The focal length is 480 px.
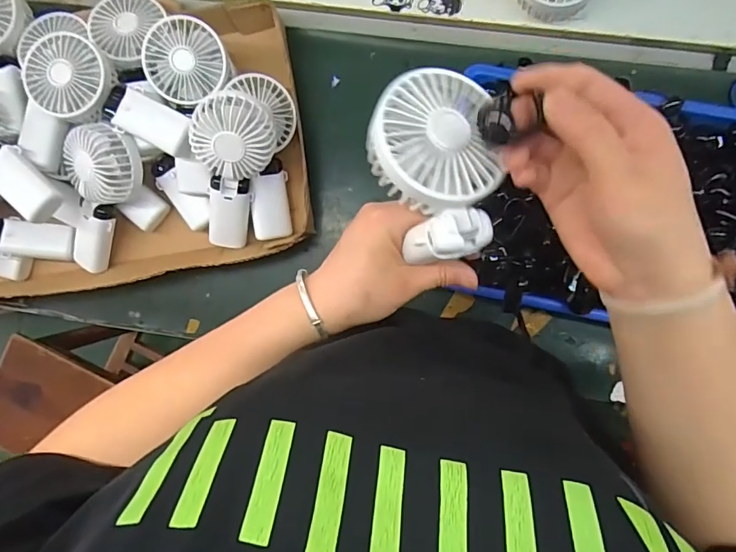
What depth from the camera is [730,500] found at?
0.892ft

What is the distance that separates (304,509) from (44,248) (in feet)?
1.86

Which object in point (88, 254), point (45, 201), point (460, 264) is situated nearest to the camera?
point (460, 264)

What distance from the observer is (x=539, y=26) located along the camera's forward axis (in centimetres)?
54.4

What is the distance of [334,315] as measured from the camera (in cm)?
33.7

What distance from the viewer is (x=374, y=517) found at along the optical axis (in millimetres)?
190

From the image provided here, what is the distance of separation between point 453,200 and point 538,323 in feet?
1.16

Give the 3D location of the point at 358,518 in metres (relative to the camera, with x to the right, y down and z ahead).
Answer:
(-0.004, 0.095, 0.188)

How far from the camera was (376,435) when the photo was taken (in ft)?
0.71

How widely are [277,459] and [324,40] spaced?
1.707 ft

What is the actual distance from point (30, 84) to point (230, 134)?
0.759ft

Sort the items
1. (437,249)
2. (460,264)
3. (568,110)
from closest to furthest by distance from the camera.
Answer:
1. (568,110)
2. (437,249)
3. (460,264)

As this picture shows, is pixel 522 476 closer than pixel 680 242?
Yes

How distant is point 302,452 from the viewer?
0.668 ft

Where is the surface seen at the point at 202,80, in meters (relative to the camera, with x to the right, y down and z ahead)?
(-0.183, -0.216, 0.530)

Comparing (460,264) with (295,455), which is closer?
(295,455)

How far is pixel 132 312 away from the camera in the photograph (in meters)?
0.62

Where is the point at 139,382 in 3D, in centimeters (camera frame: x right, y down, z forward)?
(-16.1, 7.5, 33.8)

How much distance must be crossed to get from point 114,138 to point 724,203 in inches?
26.01

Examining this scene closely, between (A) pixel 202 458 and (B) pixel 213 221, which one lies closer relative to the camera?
(A) pixel 202 458

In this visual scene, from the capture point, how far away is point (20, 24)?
1.825ft

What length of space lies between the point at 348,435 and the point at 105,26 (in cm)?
55.9

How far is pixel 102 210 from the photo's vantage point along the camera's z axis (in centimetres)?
56.3
